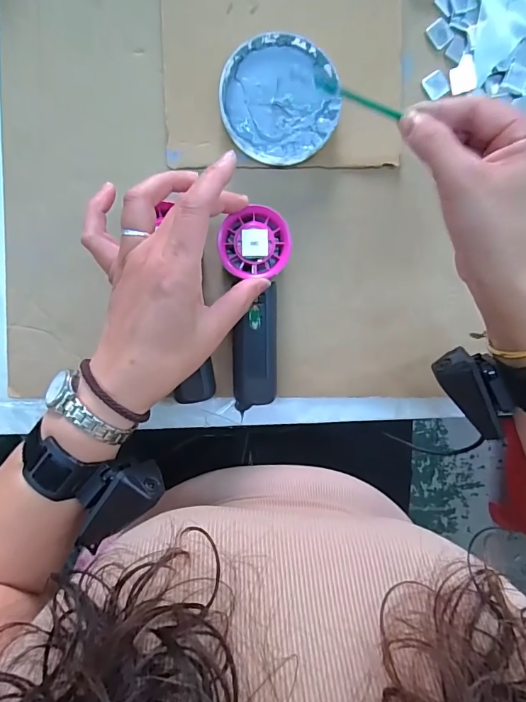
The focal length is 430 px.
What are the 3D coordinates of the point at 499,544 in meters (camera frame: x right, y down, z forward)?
(0.616, 0.504, 1.124)

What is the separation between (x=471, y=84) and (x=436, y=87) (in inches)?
1.28

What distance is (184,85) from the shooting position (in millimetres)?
371

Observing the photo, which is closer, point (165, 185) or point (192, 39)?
point (165, 185)

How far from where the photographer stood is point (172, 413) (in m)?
0.382

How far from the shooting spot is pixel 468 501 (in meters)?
1.183

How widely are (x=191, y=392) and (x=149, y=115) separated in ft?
0.804

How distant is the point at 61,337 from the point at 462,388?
32.9 cm

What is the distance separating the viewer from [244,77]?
36.3 centimetres

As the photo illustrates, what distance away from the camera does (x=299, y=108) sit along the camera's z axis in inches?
14.59

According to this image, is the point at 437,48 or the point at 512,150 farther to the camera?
the point at 437,48

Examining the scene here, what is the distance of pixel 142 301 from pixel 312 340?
17.6cm

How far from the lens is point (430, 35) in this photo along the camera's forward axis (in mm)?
383

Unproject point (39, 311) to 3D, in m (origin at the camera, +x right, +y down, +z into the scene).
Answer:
(-0.194, -0.034, 0.373)

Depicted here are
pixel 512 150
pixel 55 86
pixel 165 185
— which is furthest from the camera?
pixel 55 86

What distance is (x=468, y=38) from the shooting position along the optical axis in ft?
1.243

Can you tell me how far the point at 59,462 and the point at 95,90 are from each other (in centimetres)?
31.0

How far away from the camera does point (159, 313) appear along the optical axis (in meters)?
0.265

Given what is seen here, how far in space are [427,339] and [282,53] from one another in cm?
27.6

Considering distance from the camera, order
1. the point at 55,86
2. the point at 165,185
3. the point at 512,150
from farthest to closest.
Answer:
the point at 55,86 → the point at 165,185 → the point at 512,150

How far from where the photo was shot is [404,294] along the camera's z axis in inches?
15.09

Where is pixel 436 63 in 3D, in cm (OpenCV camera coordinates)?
(15.5, -25.7, 38.5)

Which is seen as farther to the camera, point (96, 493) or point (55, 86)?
point (55, 86)
